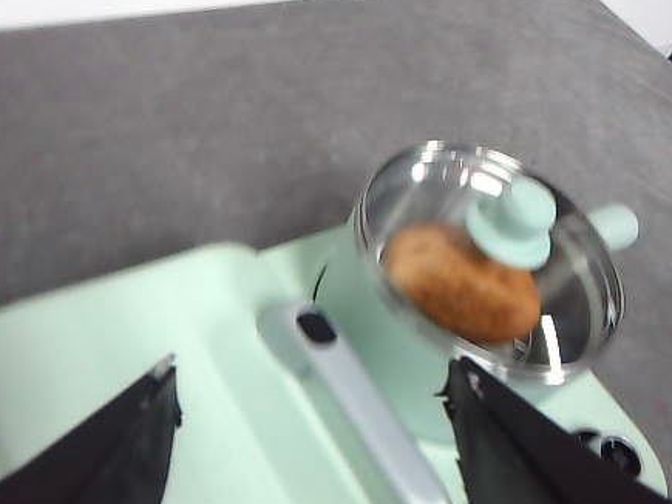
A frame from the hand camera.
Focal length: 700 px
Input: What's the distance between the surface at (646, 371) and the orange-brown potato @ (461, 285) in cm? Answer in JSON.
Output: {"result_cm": 27.9}
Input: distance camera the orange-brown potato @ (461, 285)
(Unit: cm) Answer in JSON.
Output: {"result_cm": 38.5}
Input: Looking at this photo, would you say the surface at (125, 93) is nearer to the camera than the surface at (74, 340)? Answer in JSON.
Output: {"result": false}
